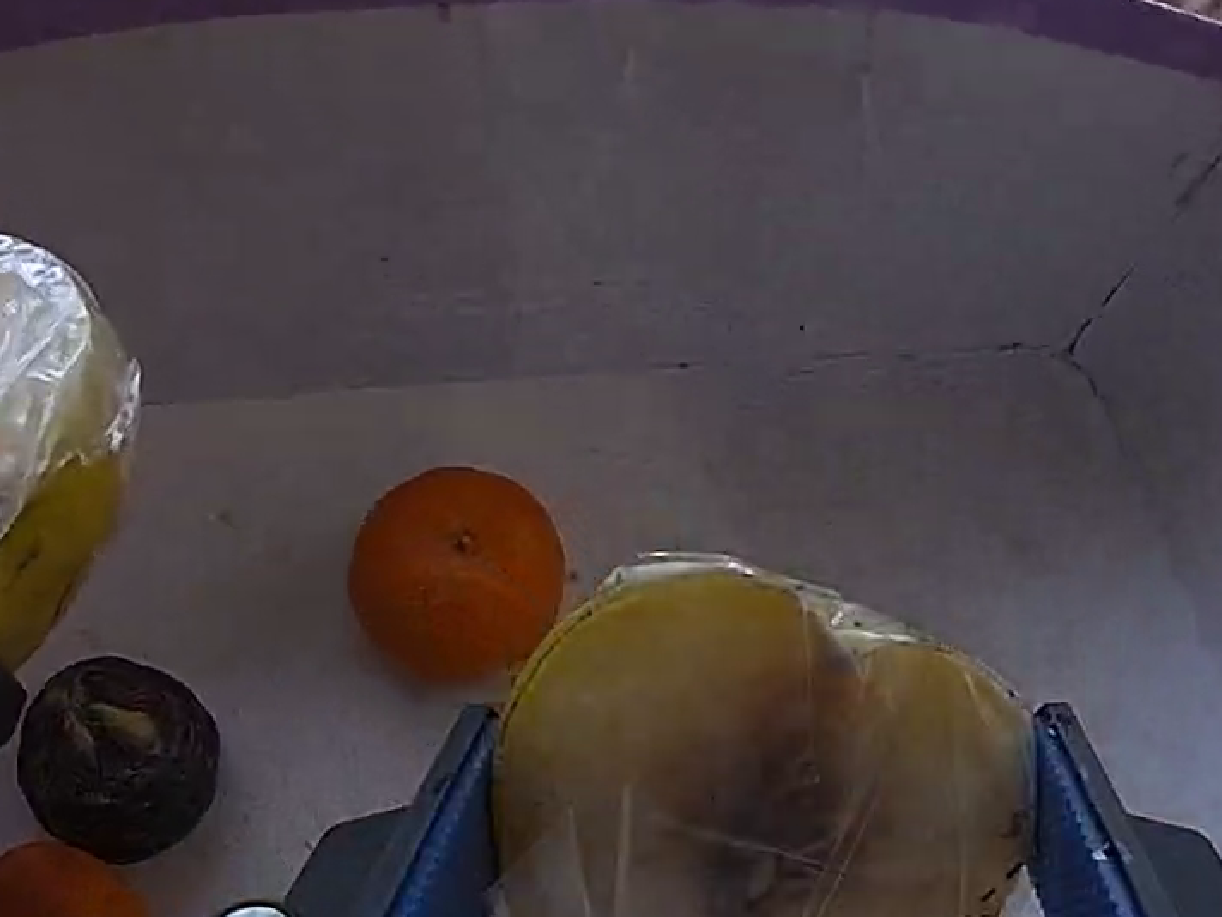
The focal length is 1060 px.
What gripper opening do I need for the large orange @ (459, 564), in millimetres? 41 mm
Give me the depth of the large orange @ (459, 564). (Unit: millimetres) 182 mm
